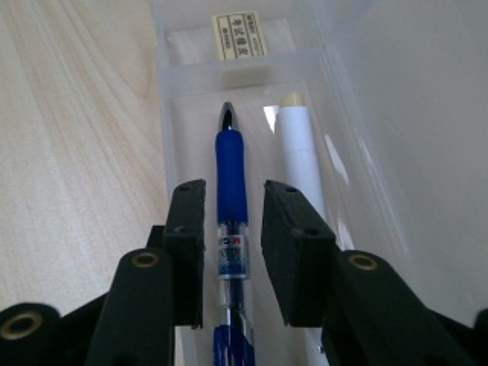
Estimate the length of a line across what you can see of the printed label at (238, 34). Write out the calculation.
Physical span ≈ 2.1 cm
Endpoints: (215, 38), (261, 32)
Apparent span = √((261 − 215)² + (38 − 32)²) = 46 px
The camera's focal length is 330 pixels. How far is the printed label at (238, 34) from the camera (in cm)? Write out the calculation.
Distance = focal length × physical span / apparent span = 330 × 2.1 / 46 = 15.1 cm
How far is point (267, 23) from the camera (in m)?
0.171
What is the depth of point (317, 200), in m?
0.123
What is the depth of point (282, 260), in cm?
7.9
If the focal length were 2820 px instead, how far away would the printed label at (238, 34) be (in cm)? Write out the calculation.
Distance = focal length × physical span / apparent span = 2820 × 2.1 / 46 = 128.7 cm
